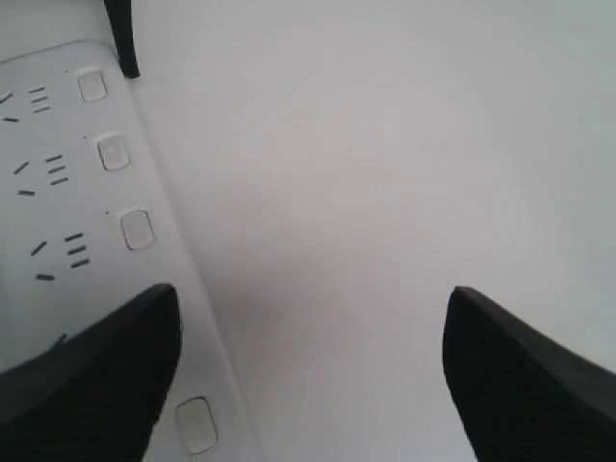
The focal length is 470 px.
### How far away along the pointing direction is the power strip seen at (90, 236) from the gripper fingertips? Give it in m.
roughly 0.089 m

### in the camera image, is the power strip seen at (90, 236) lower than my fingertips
no

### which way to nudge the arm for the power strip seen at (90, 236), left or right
left

